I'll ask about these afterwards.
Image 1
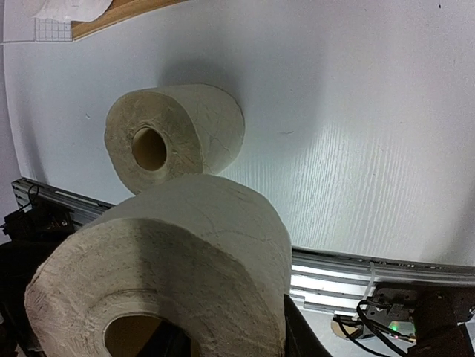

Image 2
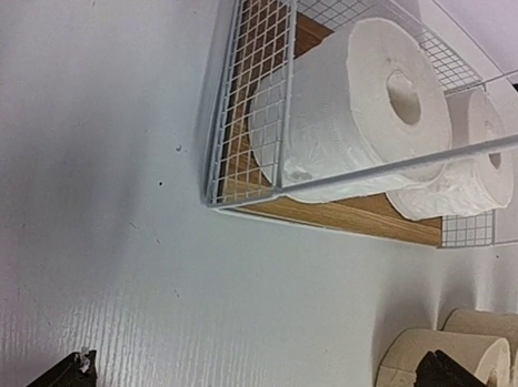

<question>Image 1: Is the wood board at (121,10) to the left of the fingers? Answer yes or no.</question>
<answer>Yes.</answer>
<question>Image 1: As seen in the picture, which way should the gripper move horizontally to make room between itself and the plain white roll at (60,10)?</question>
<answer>right</answer>
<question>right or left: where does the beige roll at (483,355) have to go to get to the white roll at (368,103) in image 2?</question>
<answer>left</answer>
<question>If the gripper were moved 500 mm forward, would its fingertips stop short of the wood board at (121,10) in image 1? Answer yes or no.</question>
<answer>No.</answer>
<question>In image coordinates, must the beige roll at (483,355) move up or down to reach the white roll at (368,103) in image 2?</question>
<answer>up</answer>
